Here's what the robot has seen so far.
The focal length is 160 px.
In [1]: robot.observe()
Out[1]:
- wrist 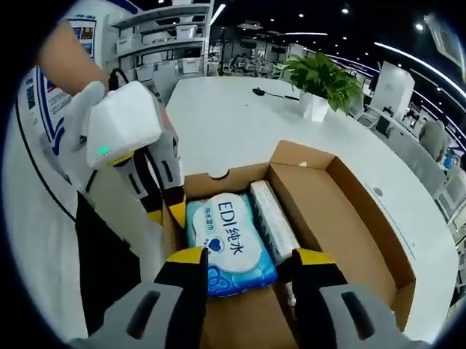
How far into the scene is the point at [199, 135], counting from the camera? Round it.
About 47 cm.
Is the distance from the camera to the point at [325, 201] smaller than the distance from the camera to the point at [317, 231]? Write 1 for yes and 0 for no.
0
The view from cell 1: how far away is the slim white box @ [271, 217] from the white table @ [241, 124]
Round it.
About 41 cm.
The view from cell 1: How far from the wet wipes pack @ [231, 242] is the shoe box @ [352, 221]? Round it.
About 19 cm.
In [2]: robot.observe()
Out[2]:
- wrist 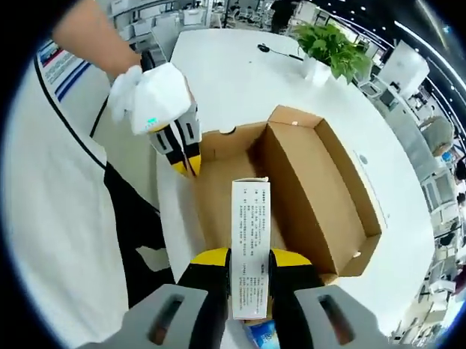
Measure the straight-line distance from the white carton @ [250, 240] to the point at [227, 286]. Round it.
About 4 cm.
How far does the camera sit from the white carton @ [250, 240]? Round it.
About 10 cm.
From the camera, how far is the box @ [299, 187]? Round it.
About 22 cm.
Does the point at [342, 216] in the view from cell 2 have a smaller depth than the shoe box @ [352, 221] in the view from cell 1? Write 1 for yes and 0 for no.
0
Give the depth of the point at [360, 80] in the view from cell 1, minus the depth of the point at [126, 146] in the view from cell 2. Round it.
225 cm.
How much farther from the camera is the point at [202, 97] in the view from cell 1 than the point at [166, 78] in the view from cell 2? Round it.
66 cm.
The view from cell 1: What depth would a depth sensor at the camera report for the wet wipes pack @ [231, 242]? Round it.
About 17 cm.
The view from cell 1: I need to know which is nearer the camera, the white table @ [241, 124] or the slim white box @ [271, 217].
The slim white box.
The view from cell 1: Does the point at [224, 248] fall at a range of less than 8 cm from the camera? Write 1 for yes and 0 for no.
0
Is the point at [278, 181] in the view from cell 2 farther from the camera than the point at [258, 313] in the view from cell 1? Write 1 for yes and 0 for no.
1
